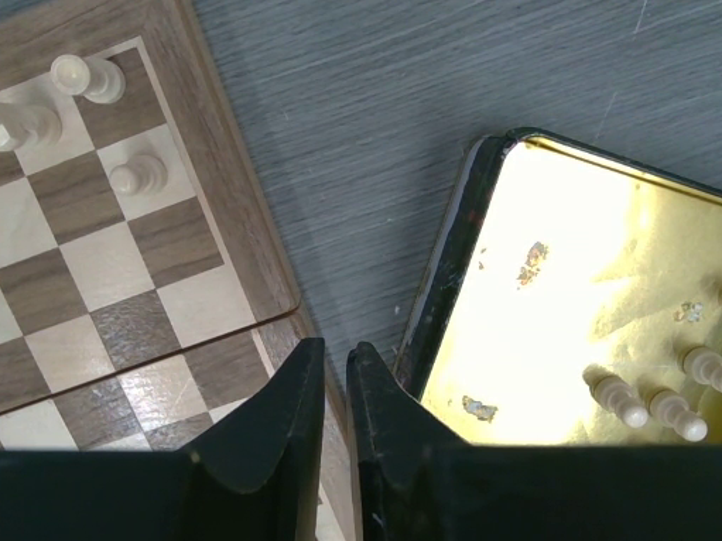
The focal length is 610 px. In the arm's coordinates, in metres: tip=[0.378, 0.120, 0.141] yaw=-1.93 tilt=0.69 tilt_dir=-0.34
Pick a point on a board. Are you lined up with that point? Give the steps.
Board: at (28, 310)
Spot straight below the gripper: (340, 270)
Error right in the image ≈ -0.130 m
Error up in the image ≈ -0.013 m
Image right, in the arm's axes = (cos(yaw), sin(yaw)) = (cos(-1.93), sin(-1.93)) = (-0.352, -0.936)
Image up, in the arm's axes = (-sin(yaw), cos(yaw)) = (0.936, -0.352)
Move = error right × image right + error up × image up = -0.130 × (-0.352, -0.936) + (-0.013) × (0.936, -0.352) = (0.034, 0.126) m
Goal = tip + move = (0.378, 0.120) + (0.034, 0.126) = (0.412, 0.246) m
Distance to move = √(0.034² + 0.126²) = 0.131 m
Lined up (within 0.02 m)? 0.131 ≥ 0.02, so no
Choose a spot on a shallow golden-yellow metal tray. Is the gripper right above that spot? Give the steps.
Shallow golden-yellow metal tray: at (595, 252)
Spot straight below the gripper: (340, 270)
Error right in the image ≈ 0.113 m
Error up in the image ≈ 0.008 m
Image right, in the arm's axes = (cos(yaw), sin(yaw)) = (cos(-1.93), sin(-1.93)) = (-0.352, -0.936)
Image up, in the arm's axes = (-sin(yaw), cos(yaw)) = (0.936, -0.352)
Move = error right × image right + error up × image up = 0.113 × (-0.352, -0.936) + 0.008 × (0.936, -0.352) = (-0.032, -0.109) m
Goal = tip + move = (0.378, 0.120) + (-0.032, -0.109) = (0.346, 0.011) m
Distance to move = √((-0.032)² + (-0.109)²) = 0.114 m
Lined up (within 0.02 m)? 0.114 ≥ 0.02, so no
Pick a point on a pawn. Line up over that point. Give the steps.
Pawn: at (88, 76)
Spot straight below the gripper: (340, 270)
Error right in the image ≈ -0.084 m
Error up in the image ≈ 0.075 m
Image right, in the arm's axes = (cos(yaw), sin(yaw)) = (cos(-1.93), sin(-1.93)) = (-0.352, -0.936)
Image up, in the arm's axes = (-sin(yaw), cos(yaw)) = (0.936, -0.352)
Move = error right × image right + error up × image up = -0.084 × (-0.352, -0.936) + 0.075 × (0.936, -0.352) = (0.100, 0.052) m
Goal = tip + move = (0.378, 0.120) + (0.100, 0.052) = (0.478, 0.172) m
Distance to move = √(0.100² + 0.052²) = 0.113 m
Already lined up (within 0.02 m)? 0.113 ≥ 0.02, so no
